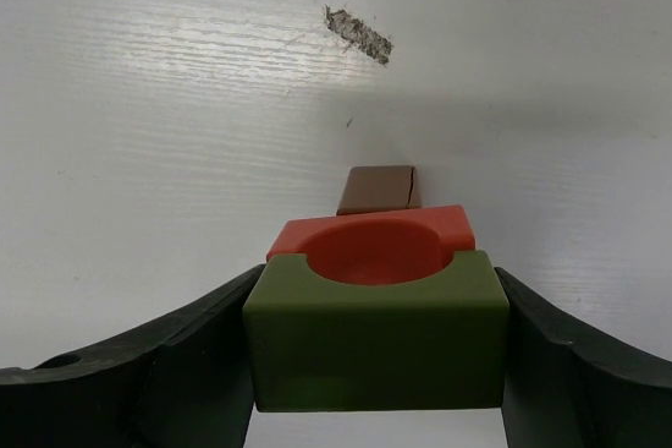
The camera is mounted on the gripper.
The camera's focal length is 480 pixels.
<question>A graduated filter darkens the photo progressively toward its bottom edge. Which of the green block at (419, 344) or the brown block at (376, 189) gets darkened more?</question>
<answer>the green block</answer>
<question>Does `assert z(the green block at (419, 344)) >= z(the brown block at (376, 189))` pass, with z the distance along the camera's optical axis?</question>
<answer>no</answer>
